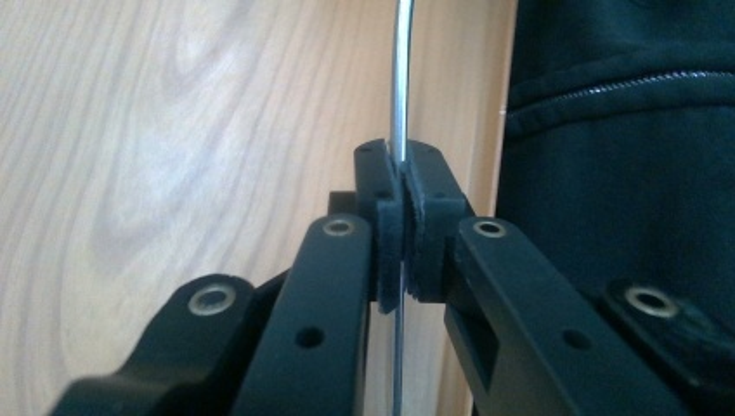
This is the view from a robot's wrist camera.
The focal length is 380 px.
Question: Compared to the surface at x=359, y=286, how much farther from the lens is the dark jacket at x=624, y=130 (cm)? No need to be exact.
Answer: approximately 10 cm

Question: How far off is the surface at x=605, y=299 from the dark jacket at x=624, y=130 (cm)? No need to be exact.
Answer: approximately 13 cm

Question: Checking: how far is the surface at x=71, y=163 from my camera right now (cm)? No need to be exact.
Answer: approximately 14 cm

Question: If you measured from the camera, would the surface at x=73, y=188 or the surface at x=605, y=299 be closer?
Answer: the surface at x=605, y=299

